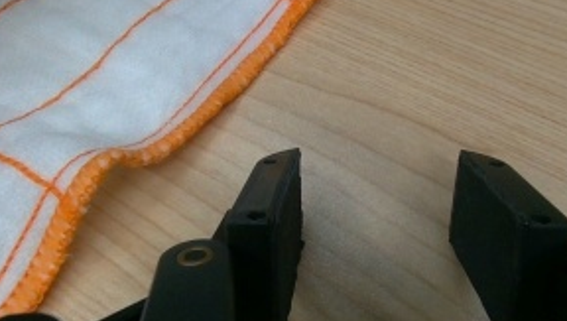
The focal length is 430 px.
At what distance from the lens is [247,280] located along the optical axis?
0.07 meters

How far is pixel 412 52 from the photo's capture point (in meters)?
0.14

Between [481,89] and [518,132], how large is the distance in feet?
0.06

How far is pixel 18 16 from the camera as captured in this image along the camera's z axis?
0.524 feet

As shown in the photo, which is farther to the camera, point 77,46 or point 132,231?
point 77,46

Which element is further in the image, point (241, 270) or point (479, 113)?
point (479, 113)

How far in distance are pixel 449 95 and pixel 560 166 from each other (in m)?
0.04

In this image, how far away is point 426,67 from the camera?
0.436ft

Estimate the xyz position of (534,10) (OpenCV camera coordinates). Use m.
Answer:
(0.088, -0.053, 0.141)

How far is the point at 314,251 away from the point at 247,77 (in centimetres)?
6.0

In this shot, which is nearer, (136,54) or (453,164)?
(453,164)

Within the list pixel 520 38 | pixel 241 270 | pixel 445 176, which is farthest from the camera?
pixel 520 38

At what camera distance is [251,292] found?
69 mm

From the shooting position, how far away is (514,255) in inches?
2.52

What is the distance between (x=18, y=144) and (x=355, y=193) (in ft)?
0.31

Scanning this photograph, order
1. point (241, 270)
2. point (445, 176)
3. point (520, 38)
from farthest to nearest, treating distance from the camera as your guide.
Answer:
point (520, 38)
point (445, 176)
point (241, 270)

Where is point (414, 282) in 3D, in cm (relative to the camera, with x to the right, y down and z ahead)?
(3.2, 2.9, 10.0)

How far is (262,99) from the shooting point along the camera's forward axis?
0.13 meters

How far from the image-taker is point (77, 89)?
14.0cm

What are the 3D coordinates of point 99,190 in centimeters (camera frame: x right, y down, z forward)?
(-4.9, 0.8, 12.2)

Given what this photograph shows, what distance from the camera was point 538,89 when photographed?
124 mm

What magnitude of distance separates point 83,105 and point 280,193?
8.7 cm
